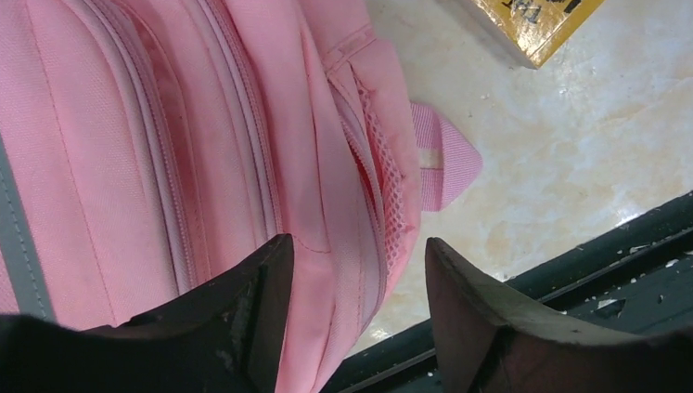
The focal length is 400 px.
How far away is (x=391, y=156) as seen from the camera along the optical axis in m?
0.168

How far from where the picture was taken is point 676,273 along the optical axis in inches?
9.67

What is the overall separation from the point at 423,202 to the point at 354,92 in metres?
0.099

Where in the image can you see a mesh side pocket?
(392,206)

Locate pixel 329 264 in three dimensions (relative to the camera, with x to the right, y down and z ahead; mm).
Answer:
(-7, 27, 161)

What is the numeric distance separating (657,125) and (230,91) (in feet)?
0.733

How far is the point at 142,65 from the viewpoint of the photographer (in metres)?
0.127

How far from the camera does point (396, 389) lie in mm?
291

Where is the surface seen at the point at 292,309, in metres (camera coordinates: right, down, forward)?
(-0.023, 0.048, 0.171)

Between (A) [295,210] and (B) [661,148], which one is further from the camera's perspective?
(B) [661,148]

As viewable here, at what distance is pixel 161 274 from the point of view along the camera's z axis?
0.469ft

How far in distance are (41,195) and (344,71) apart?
11.4 centimetres

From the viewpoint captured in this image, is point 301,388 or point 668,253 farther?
point 668,253

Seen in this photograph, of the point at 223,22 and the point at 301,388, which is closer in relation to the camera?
the point at 223,22

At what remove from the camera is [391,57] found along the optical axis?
0.163 metres

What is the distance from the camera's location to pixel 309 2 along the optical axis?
14.6 centimetres

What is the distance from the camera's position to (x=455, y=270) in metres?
0.106

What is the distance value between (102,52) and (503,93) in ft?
0.593
